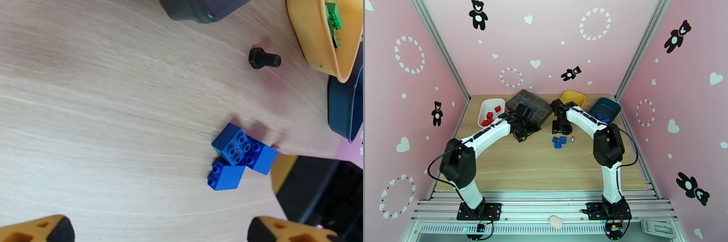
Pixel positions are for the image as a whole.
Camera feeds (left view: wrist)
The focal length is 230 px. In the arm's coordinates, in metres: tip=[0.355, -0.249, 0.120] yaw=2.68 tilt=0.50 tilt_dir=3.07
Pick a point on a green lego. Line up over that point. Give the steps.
Green lego: pixel (332, 18)
Where the gripper would land: (99, 140)
Gap right in the image ≈ 0.347 m
Gap up in the image ≈ 0.147 m
Image right, in the arm's axes = (cos(yaw), sin(yaw)) = (cos(2.68), sin(2.68)) = (-0.895, 0.445)
Image up, in the arm's axes = (-sin(yaw), cos(yaw)) = (-0.445, -0.895)
Move = gap right · image right + gap up · image up = 0.347 · (-0.895, 0.445) + 0.147 · (-0.445, -0.895) = (-0.376, 0.023) m
Goal = tip + move = (0.355, -0.249) + (-0.376, 0.023) = (-0.021, -0.226) m
Distance to move = √((-0.376)² + 0.023²) = 0.377 m
Lined up to begin with (within 0.02 m)? 0.377 ≥ 0.02, so no
